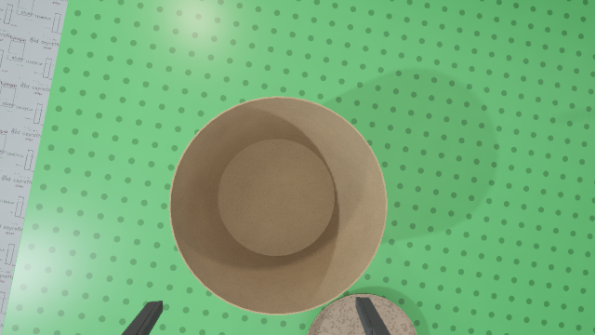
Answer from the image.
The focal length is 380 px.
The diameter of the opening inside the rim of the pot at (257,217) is 188 millimeters.
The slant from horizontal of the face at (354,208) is 83°.
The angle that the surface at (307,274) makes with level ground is 83°.
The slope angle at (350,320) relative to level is 0°.
